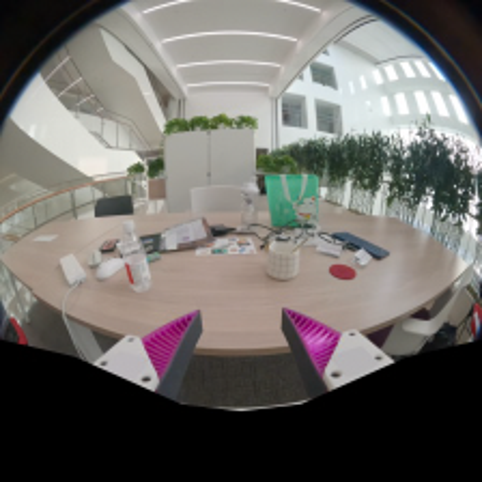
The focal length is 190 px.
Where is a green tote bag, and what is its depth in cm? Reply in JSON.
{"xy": [291, 199], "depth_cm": 82.3}
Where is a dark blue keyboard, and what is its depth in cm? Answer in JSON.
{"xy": [373, 250], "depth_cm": 59.5}
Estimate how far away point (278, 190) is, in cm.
82.7
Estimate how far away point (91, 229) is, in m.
0.907
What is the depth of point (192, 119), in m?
2.625
